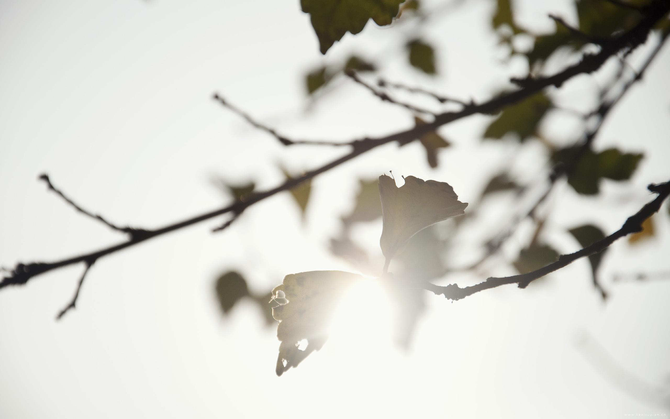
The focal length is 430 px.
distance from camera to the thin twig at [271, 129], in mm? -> 213 millimetres
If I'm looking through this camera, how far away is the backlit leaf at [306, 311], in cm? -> 17.9 centimetres
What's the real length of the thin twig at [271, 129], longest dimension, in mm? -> 73 millimetres
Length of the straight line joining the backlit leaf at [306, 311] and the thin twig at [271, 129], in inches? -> 3.6 inches
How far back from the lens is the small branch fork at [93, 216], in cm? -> 18.6 centimetres
